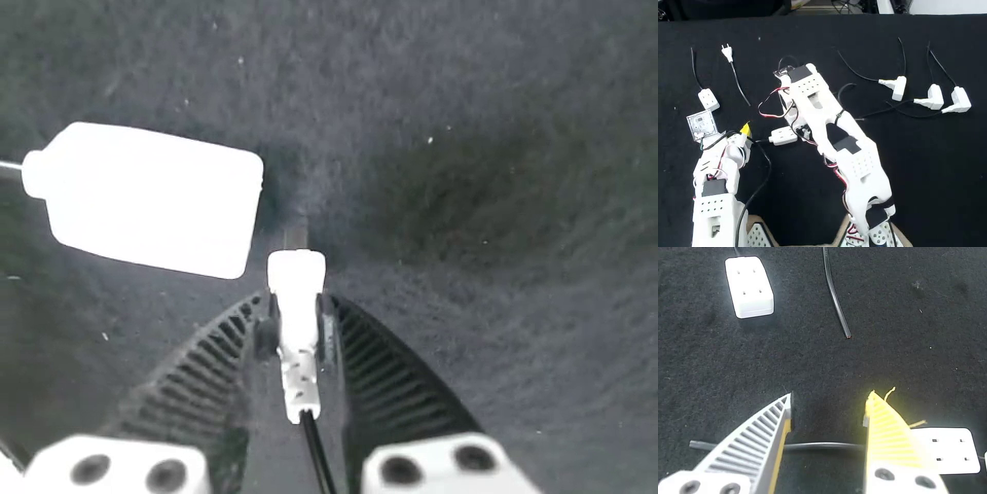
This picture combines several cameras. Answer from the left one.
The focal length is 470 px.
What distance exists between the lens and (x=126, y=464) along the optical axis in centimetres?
7.3

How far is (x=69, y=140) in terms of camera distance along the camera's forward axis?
11.0cm

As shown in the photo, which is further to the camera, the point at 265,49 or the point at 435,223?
the point at 435,223

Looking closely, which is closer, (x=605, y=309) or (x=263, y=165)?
(x=263, y=165)

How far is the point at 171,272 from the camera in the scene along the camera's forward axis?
146 millimetres

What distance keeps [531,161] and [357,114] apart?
4.5cm

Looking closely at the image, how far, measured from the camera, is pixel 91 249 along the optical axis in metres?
0.117

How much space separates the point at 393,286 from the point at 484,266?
1.07 inches

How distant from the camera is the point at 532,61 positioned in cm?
10.0

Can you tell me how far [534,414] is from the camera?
0.183 metres

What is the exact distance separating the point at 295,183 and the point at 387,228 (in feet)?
0.095

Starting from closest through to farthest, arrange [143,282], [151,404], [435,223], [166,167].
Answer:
[151,404] < [166,167] < [435,223] < [143,282]

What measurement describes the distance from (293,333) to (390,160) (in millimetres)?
52

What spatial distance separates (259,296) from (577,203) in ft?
0.286

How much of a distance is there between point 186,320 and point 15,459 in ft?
0.476

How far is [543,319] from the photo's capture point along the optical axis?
0.150m

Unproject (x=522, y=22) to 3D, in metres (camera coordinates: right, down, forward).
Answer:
(0.041, -0.044, 0.096)

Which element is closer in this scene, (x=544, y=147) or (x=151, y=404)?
(x=151, y=404)

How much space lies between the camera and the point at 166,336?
0.166 m

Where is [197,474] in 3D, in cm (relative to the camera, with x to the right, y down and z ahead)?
(-2.0, 3.6, 7.3)

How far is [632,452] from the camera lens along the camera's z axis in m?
0.198

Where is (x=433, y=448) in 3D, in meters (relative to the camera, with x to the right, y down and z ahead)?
(0.018, 0.034, 0.077)

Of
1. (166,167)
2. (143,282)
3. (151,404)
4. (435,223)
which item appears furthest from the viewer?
(143,282)
